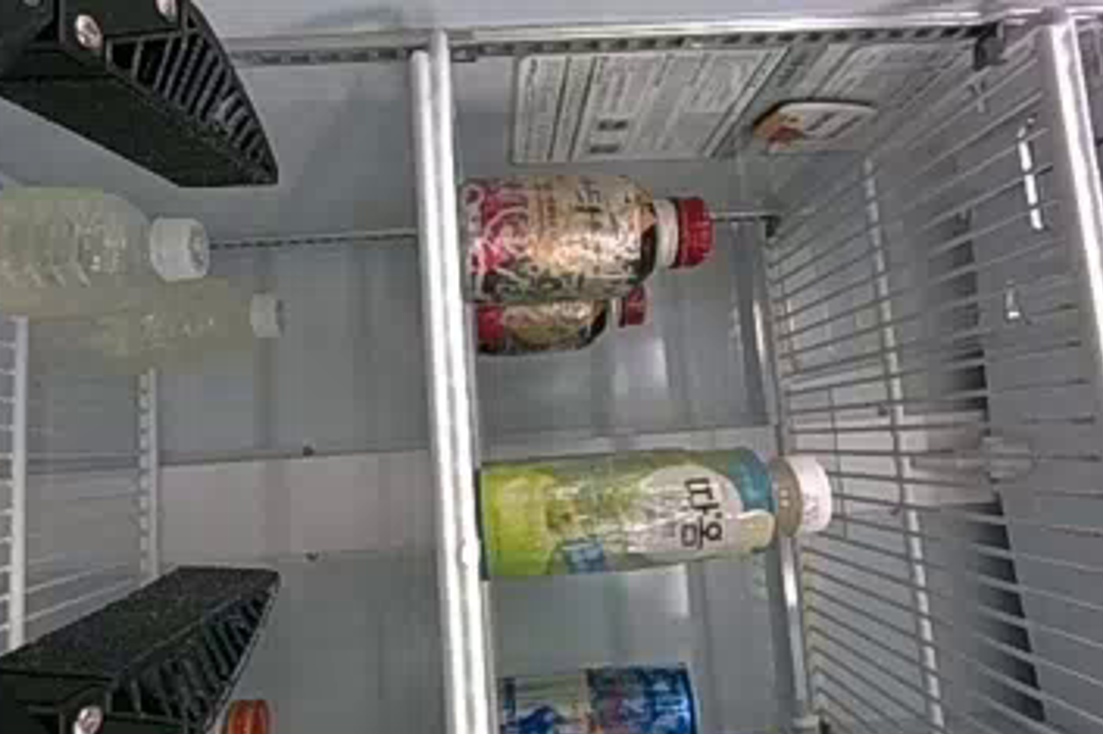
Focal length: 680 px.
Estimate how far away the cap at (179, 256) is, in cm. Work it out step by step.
True size ≈ 2.9 cm
Opposite edges: (179, 220), (179, 279)
Size in pixels = 279 - 220 = 59 px
Depth = focal length × true size / size in pixels = 680 × 2.9 / 59 = 33.4 cm
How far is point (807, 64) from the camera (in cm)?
36.1
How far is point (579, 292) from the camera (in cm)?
34.8
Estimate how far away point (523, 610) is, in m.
0.60
